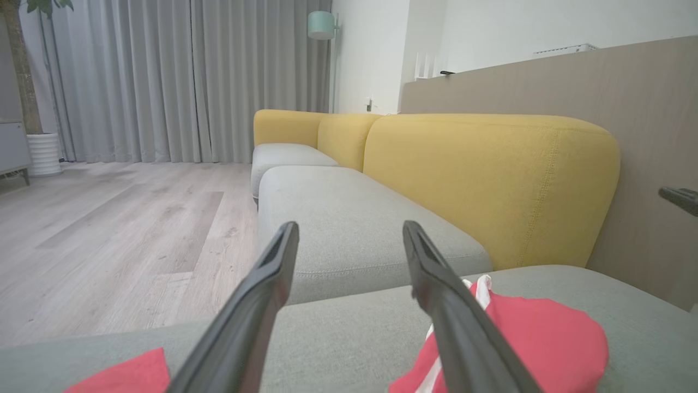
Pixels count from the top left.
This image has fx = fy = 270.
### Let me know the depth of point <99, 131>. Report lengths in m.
2.78 metres

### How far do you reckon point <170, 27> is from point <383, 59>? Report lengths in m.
2.43 metres

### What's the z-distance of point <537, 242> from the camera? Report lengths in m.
0.66 metres

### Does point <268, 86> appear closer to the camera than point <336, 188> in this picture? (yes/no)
No

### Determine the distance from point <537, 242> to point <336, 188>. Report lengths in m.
0.65 metres

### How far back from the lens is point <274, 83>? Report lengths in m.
3.23 metres

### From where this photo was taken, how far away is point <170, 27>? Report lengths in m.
2.73 metres

